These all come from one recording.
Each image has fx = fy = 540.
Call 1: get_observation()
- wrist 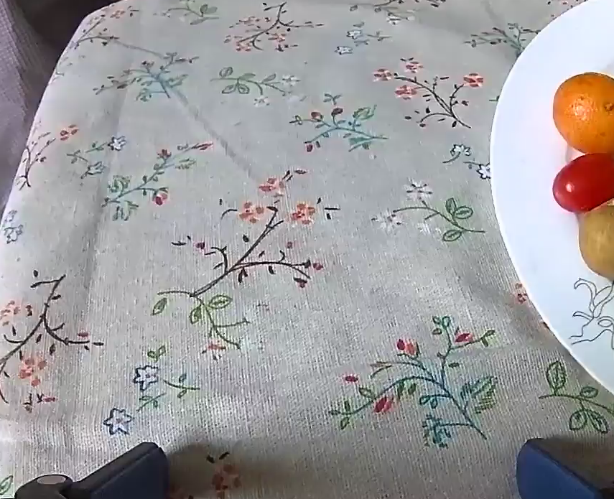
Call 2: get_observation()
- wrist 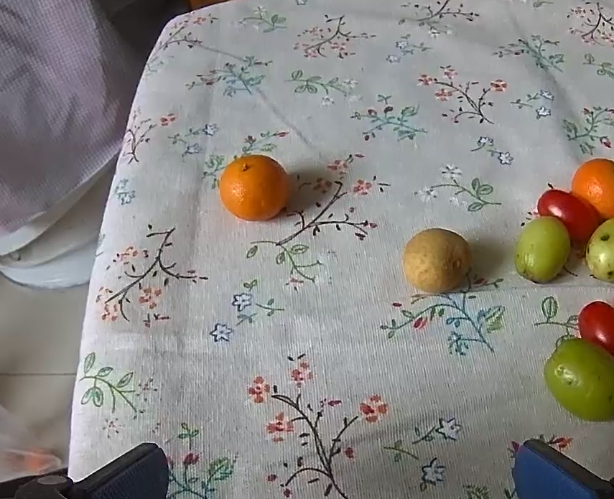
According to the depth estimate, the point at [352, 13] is 374 mm from the camera.
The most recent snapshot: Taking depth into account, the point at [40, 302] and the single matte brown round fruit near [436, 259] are 631 mm apart.
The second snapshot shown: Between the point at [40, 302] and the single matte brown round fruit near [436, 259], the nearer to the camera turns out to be the single matte brown round fruit near [436, 259].
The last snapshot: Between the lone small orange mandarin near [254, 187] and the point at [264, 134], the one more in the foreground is the lone small orange mandarin near [254, 187].
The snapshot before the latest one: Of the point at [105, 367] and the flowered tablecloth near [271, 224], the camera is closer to the point at [105, 367].
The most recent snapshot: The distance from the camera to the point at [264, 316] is 228 mm.
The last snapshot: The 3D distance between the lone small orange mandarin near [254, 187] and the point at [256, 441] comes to 114 mm.
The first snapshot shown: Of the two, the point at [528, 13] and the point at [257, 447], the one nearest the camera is the point at [257, 447].
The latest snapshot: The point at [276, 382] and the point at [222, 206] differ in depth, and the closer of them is the point at [276, 382].
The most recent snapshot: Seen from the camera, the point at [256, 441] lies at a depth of 195 mm.
